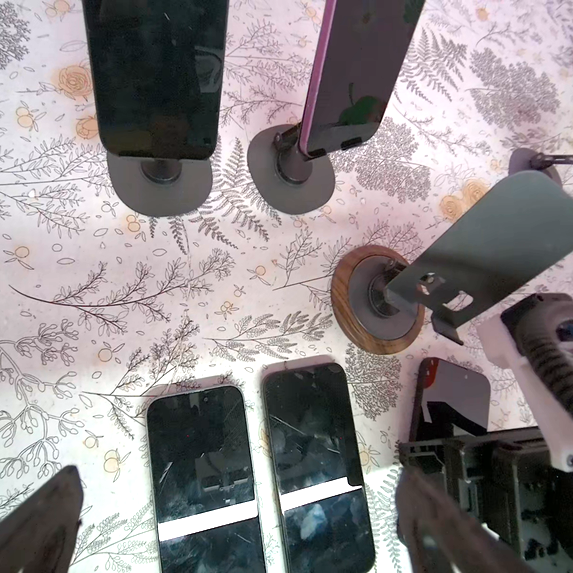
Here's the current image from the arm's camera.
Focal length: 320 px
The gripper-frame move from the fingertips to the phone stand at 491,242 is 15.2 centimeters to the right, 3.1 centimeters up and 12.2 centimeters forward.
